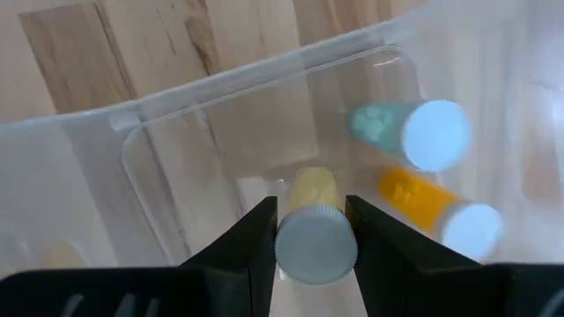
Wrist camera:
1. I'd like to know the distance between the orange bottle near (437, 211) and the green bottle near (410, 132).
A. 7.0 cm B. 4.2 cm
B.
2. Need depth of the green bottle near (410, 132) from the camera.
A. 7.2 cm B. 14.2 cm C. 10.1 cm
C.
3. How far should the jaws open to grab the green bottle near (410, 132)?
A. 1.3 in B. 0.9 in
B.
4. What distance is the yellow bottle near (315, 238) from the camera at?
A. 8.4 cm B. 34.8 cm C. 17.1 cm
A.
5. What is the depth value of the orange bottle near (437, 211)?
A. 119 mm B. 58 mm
A.
